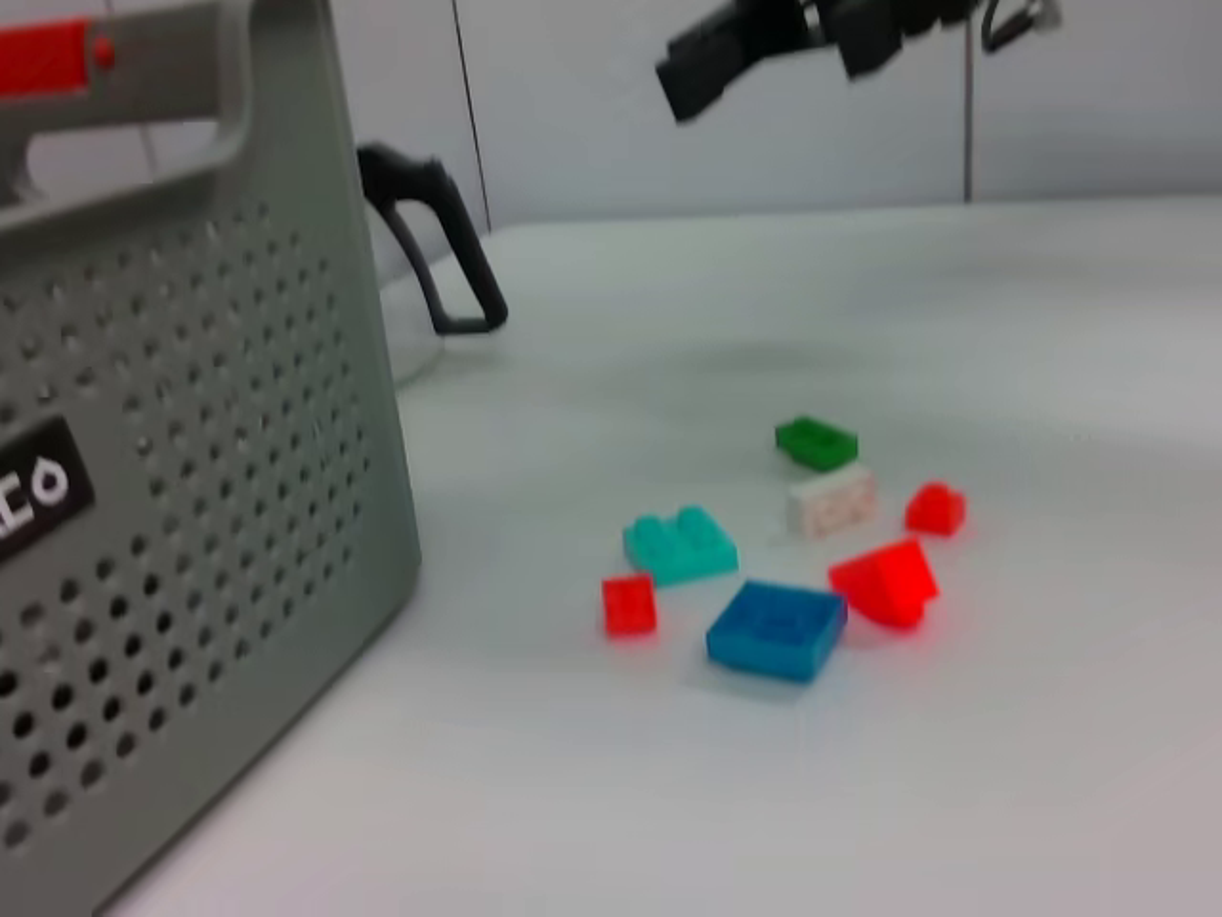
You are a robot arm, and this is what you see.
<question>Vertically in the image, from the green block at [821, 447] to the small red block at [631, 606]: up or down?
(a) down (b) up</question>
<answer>a</answer>
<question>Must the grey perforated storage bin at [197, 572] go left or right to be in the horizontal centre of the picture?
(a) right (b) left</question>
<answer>a</answer>
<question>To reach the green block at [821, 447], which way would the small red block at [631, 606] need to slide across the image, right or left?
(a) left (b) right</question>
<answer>b</answer>
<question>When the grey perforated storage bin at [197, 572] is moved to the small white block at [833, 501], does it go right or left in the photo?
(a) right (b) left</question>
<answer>a</answer>
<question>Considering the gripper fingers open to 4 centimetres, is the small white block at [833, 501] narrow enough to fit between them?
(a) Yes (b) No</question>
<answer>a</answer>
